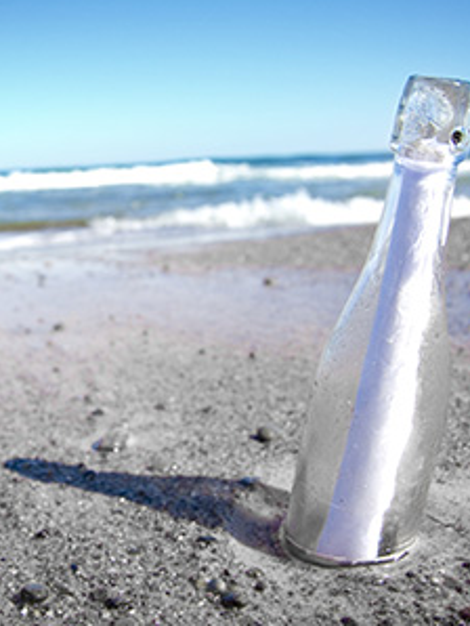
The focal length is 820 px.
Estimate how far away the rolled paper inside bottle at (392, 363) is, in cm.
39.2
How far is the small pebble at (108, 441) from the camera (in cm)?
60.6
